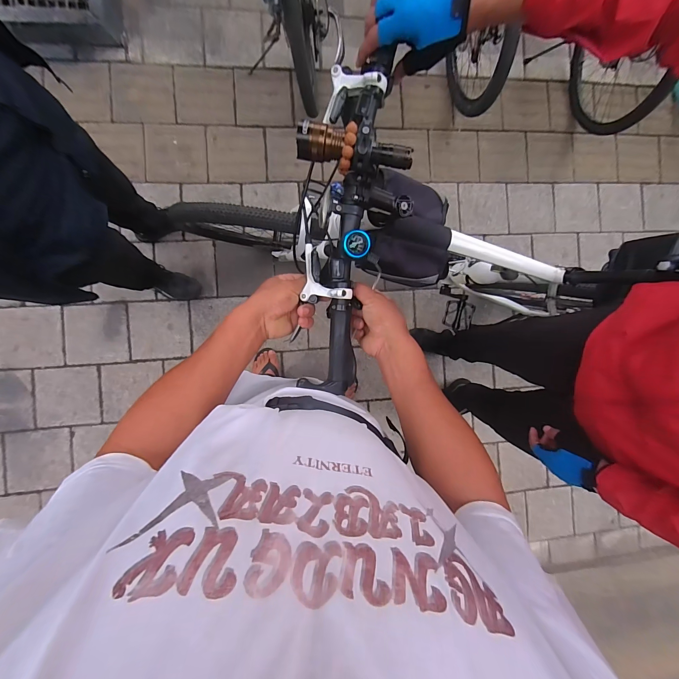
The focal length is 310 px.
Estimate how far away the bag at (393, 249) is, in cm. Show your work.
Edges: (400, 173), (401, 285)
Real size ~ 22.0 cm
Apparent size = sqrt((401 - 400)**2 + (285 - 173)**2) = 112 px
Depth = focal length * real size / apparent size = 310 * 22.0 / 112 = 60.9 cm
